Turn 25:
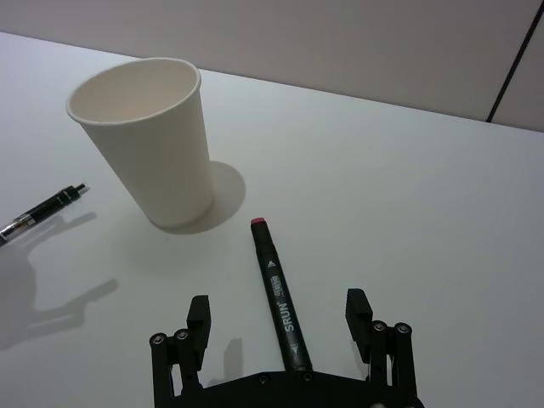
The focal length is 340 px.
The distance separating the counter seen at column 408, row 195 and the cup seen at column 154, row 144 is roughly 22 cm.
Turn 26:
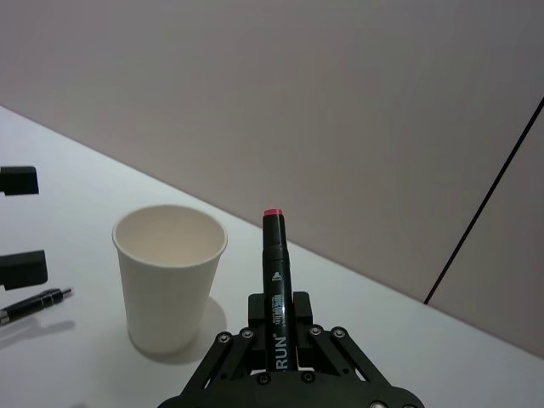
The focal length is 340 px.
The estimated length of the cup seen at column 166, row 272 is 13 cm.
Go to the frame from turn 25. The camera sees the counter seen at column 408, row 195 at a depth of 30 cm.
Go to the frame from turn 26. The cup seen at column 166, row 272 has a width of 7 cm.
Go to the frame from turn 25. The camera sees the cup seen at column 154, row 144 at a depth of 22 cm.
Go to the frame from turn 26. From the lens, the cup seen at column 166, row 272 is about 24 cm away.
